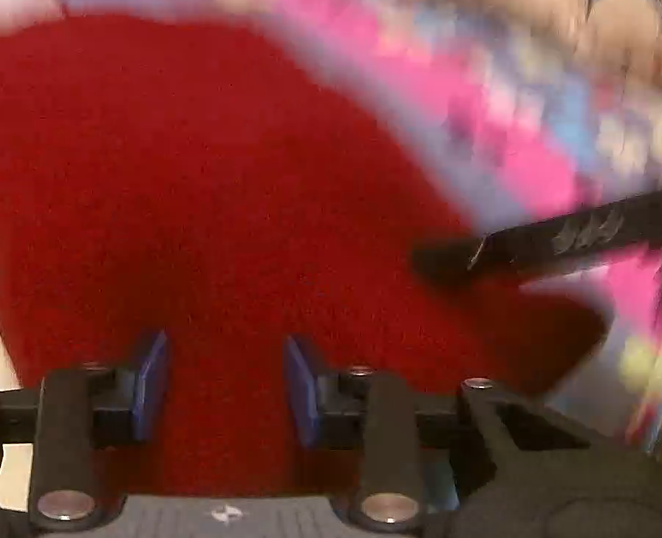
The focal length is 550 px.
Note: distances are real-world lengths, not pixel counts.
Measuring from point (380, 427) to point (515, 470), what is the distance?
0.024 m

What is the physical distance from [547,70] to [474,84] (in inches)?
6.73

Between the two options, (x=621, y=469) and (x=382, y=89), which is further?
(x=382, y=89)

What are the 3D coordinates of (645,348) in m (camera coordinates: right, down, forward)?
(0.230, 0.062, 0.349)

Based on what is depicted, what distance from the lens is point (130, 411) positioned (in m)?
0.093

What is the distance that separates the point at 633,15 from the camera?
2.166ft

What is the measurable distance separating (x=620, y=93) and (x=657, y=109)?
8.2cm

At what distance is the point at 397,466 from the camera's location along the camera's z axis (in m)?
0.075

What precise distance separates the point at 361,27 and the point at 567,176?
278mm

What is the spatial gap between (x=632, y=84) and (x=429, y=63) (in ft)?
1.372

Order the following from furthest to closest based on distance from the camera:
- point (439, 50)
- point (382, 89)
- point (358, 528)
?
point (439, 50) > point (382, 89) > point (358, 528)

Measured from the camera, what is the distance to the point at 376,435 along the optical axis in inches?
3.29

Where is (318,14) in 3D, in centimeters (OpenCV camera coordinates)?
(-0.6, -28.0, 56.5)

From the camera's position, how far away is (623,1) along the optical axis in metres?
0.650

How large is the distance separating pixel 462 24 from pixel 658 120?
1.048 ft

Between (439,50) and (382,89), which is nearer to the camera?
(382,89)

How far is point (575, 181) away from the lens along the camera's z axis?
461mm

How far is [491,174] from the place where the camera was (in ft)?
1.395

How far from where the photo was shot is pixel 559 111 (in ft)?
1.804

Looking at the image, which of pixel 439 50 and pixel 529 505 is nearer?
pixel 529 505

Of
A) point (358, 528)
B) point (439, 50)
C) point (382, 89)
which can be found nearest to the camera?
point (358, 528)

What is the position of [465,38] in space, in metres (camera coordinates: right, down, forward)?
(0.174, -0.274, 0.622)

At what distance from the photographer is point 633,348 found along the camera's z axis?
13.60 inches
